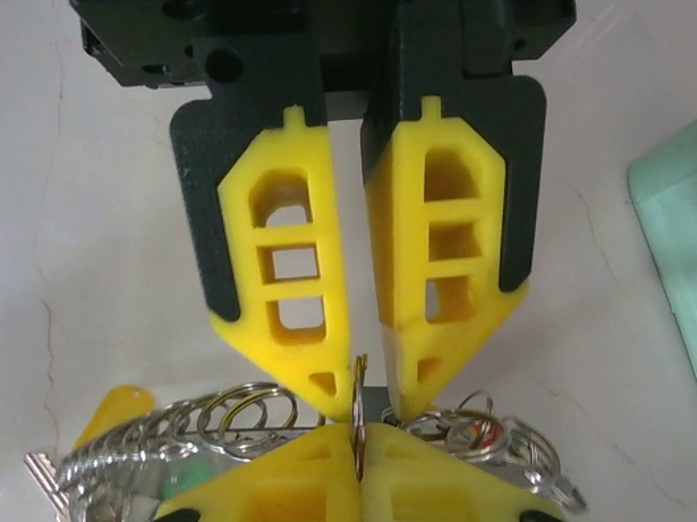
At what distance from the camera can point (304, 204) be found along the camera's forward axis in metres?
0.100

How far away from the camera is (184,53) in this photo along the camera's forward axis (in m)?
0.097

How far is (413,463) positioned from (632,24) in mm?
574

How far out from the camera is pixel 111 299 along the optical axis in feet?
0.837

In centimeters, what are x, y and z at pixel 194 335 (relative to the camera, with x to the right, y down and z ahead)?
(-7.7, 3.8, 26.1)

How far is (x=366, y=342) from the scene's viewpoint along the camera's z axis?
291mm

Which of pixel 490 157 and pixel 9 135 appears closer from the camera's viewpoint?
pixel 490 157

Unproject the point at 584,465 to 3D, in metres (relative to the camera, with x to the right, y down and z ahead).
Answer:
(0.141, 0.123, 0.305)

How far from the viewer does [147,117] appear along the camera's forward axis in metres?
0.299

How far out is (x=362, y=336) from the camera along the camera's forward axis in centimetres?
29.2

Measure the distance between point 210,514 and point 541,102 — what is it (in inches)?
3.32

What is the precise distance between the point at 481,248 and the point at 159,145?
245 millimetres

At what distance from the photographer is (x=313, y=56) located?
89mm

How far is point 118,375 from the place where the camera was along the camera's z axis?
244 millimetres

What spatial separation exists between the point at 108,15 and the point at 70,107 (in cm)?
23.7

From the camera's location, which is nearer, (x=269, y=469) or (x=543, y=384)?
(x=269, y=469)
